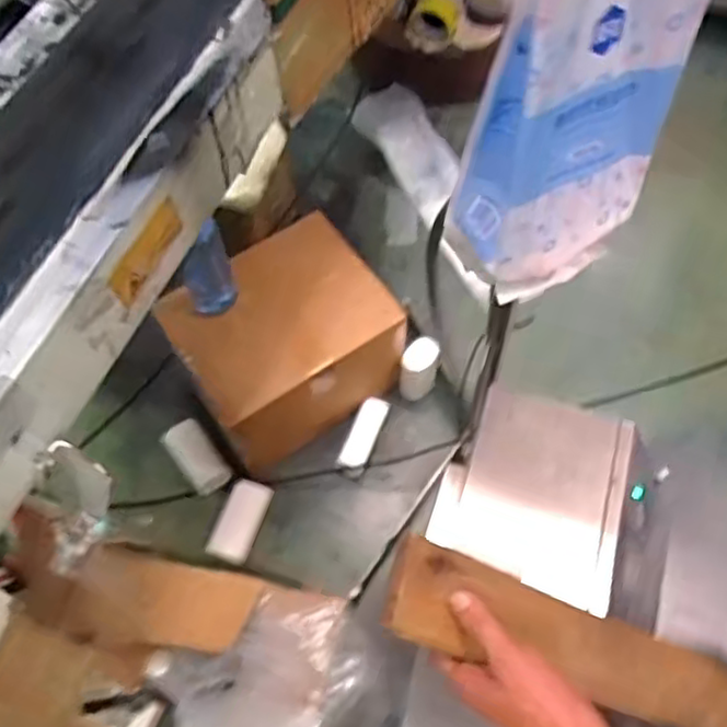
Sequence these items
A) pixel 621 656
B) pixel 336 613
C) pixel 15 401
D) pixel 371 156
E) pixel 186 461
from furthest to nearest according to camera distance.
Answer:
1. pixel 371 156
2. pixel 186 461
3. pixel 336 613
4. pixel 621 656
5. pixel 15 401

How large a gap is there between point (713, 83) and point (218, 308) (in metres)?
1.405

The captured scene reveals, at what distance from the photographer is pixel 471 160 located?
0.573 meters

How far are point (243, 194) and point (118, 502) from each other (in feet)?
1.977

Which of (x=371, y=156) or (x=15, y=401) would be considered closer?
(x=15, y=401)

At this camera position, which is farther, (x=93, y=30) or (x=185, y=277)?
(x=185, y=277)

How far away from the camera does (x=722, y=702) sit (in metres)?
0.763

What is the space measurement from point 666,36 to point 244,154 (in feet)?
1.346

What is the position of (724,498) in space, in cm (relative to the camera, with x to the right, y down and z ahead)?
(61.3, 23.0, 126.4)

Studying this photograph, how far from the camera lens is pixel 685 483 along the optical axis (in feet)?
4.138

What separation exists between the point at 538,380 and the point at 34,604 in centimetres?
92.6

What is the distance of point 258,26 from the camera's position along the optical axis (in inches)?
27.90

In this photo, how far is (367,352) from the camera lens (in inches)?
49.29

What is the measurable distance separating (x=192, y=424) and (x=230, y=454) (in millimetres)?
87

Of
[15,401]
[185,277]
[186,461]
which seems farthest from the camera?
[186,461]

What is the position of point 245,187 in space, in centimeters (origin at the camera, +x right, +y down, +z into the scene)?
(-21.3, -31.8, 134.7)

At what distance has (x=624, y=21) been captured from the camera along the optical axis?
1.592 feet

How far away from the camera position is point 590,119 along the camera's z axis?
0.528 meters

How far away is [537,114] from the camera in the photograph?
0.484m

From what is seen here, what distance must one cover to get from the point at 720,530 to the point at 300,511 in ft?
2.345

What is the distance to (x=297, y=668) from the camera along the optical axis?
89.4cm

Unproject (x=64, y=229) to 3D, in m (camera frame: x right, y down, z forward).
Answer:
(-0.248, -0.111, 0.615)

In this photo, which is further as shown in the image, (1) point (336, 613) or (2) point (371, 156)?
(2) point (371, 156)
